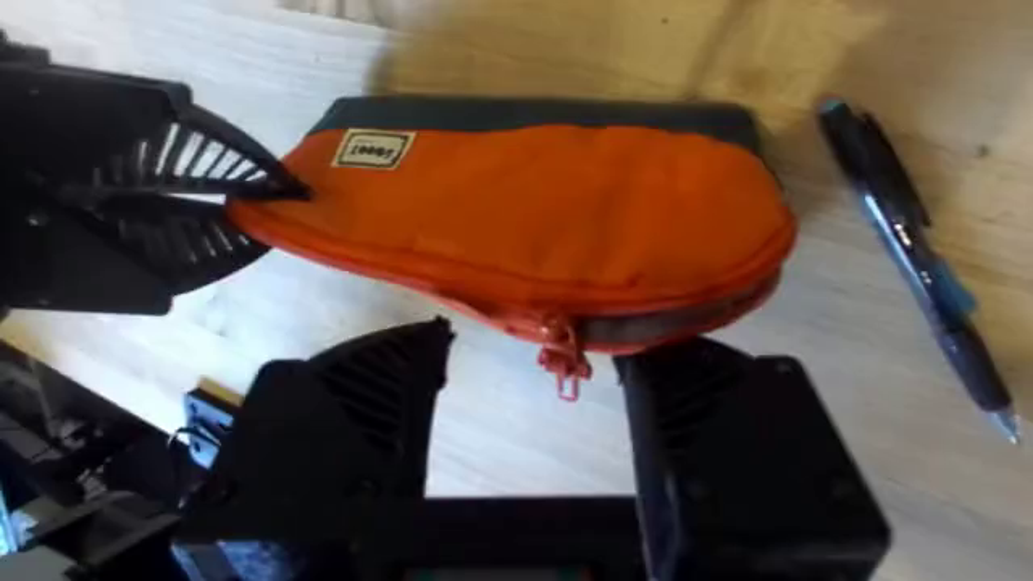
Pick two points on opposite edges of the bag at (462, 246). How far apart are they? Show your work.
Physical size: about 19.0 cm
Endpoints: (264, 241), (787, 255)
Apparent size = sqrt((787 - 264)^2 + (255 - 241)^2) = 523 px
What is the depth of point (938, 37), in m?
0.199
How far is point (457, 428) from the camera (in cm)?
36.2
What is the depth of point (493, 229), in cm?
19.7
